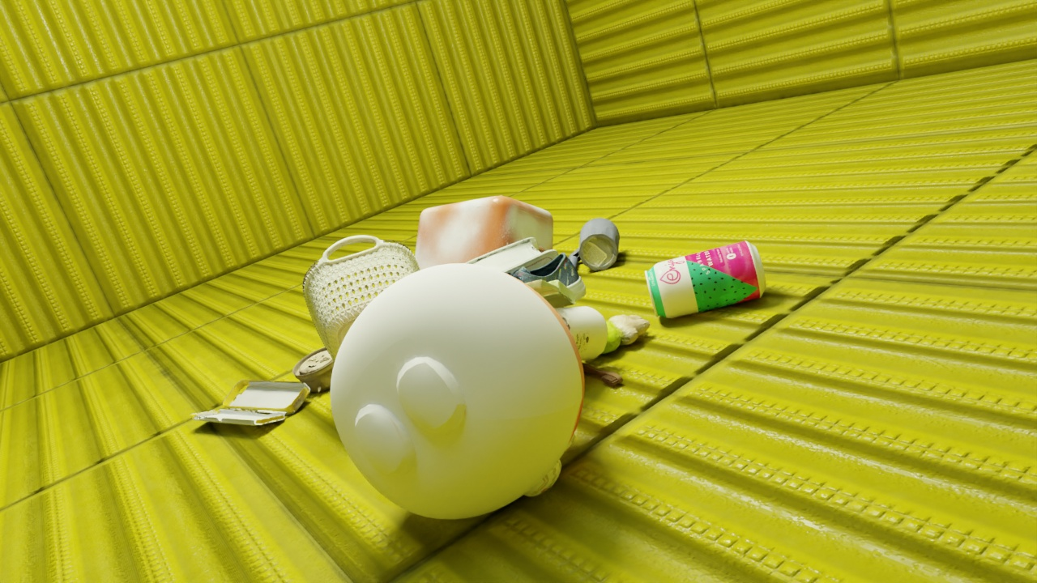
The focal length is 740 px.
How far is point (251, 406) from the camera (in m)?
1.260
